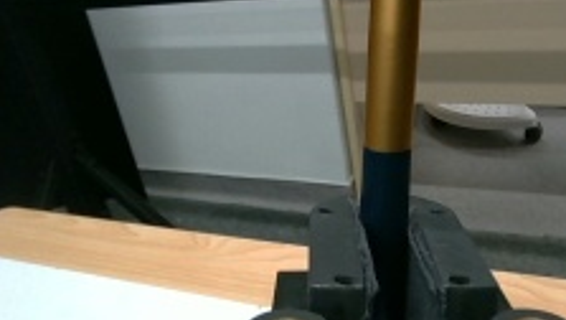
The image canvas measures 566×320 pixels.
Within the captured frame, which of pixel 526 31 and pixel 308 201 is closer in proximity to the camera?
pixel 526 31

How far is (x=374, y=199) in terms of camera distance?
3.70 inches

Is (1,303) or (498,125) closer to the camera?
(1,303)

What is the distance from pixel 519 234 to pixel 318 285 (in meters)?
1.436

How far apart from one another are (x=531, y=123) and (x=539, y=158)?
12.5 cm

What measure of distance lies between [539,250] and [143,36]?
1231mm

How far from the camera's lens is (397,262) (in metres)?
0.094

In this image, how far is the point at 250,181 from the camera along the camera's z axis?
173.6 cm

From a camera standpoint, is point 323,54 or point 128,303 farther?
point 323,54

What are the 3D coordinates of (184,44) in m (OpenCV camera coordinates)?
(-0.273, -0.320, 1.613)

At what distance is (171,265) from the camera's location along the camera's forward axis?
1.590 ft

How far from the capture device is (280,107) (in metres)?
1.572

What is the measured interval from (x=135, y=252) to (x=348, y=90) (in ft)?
3.415

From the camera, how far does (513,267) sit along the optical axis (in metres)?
1.264

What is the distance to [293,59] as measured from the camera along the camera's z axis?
4.886 feet

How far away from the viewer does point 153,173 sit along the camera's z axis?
1.891m

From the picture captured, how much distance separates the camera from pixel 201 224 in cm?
165.6

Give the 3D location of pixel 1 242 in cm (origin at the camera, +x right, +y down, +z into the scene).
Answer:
(-28.3, 8.5, 57.6)

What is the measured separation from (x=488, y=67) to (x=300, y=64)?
0.480 meters

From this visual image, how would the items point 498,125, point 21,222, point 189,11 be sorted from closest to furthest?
point 21,222 < point 189,11 < point 498,125

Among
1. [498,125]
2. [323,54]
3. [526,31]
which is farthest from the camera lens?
[498,125]

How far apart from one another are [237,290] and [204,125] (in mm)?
1306

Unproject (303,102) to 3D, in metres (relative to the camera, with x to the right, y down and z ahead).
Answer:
(0.060, -0.153, 1.534)
